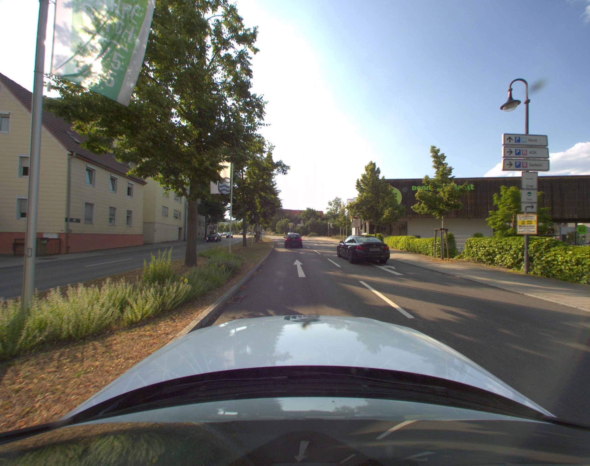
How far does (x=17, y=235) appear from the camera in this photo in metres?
14.7

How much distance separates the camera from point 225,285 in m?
6.16

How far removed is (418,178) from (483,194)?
27.6 feet

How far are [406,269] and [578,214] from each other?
36310 millimetres

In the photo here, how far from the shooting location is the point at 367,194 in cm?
2424

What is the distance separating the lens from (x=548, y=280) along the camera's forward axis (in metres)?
6.52

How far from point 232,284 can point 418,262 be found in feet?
29.6

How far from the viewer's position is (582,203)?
91.4 ft

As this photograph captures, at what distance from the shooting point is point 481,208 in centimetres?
2947

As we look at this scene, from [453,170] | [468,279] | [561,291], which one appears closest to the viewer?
[561,291]

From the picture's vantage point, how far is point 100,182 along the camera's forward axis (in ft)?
59.9

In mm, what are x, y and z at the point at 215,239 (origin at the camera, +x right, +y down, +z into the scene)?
(-13858, 1198, 36446)

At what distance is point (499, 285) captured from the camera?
6150 mm

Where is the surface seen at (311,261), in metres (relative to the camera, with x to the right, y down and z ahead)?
(0.67, 1.56, 11.81)

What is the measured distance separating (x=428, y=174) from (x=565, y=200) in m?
31.9

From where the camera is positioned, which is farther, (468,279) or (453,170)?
(453,170)

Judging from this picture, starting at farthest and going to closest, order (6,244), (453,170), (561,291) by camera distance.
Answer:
(6,244) > (453,170) > (561,291)

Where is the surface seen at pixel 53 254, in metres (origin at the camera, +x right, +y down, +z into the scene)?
(-16.66, 1.50, 14.95)

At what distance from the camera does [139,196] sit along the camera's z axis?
2389 centimetres

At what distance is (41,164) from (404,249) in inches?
719

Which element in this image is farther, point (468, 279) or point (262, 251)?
point (262, 251)

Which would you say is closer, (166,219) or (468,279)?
(468,279)

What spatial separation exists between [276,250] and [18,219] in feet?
57.7
